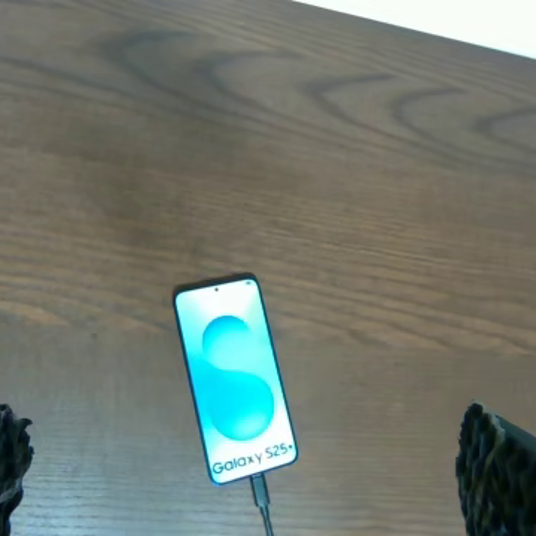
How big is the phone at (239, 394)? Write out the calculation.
True size ≈ 15.9 cm
Opposite edges: (215, 279), (255, 472)
Apparent size = √((255 - 215)² + (472 - 279)²) = 197 px
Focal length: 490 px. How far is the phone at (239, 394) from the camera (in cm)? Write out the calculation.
Depth = focal length · true size / apparent size = 490 · 15.9 / 197 = 39.5 cm
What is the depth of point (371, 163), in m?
0.48
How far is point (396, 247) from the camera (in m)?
0.47
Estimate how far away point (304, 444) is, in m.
0.41
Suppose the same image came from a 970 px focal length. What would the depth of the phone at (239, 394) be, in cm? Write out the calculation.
Depth = focal length · true size / apparent size = 970 · 15.9 / 197 = 78.3 cm
